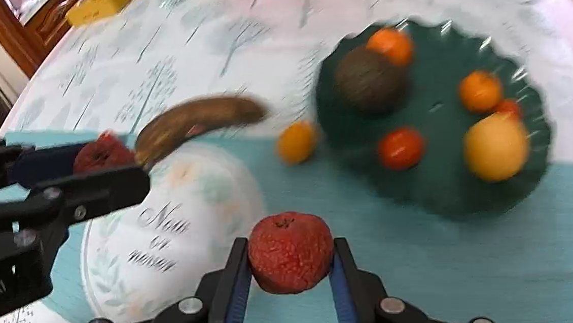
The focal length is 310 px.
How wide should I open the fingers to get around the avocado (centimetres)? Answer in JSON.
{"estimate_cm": 6.5}
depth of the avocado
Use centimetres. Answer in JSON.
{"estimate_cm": 24.0}
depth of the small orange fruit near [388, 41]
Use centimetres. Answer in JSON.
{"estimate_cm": 27.3}
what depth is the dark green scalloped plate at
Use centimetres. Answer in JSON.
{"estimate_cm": 23.1}
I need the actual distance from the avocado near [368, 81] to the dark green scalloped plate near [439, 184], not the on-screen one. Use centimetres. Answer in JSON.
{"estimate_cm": 10.2}
